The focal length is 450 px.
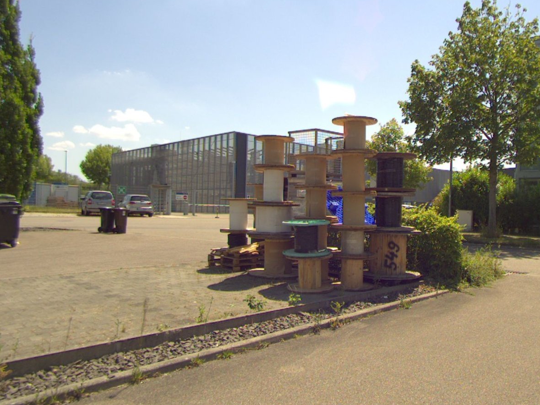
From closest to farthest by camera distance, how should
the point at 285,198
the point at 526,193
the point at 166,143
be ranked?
the point at 285,198 < the point at 526,193 < the point at 166,143

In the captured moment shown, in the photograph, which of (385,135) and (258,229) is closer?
(258,229)

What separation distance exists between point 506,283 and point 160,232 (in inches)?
496

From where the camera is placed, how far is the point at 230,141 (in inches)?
2055

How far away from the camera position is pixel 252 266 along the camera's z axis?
9255 millimetres

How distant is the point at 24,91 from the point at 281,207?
13643 millimetres

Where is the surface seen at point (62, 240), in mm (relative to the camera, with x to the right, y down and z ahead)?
(-5939, 1065, 13904)

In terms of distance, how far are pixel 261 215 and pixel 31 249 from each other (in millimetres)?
6651

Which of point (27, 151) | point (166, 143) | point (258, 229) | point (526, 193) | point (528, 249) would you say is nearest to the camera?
point (258, 229)

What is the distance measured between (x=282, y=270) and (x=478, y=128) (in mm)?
14324

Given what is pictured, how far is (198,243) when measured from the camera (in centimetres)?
1399

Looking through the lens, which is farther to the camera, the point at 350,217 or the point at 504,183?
the point at 504,183

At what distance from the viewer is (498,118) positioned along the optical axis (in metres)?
18.7

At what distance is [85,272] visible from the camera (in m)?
8.67

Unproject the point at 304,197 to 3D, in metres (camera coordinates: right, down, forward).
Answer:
(0.64, -0.09, 8.17)

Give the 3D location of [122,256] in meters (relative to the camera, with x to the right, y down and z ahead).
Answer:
(-3.34, 1.19, 10.80)

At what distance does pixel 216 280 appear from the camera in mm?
8057

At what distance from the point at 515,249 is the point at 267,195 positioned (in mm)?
10103

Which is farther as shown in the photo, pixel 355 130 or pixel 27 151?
pixel 27 151

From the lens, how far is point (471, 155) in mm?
21627

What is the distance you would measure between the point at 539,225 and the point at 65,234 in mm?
21173

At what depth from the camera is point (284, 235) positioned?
8.44 m

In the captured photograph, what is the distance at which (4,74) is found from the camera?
57.2 ft
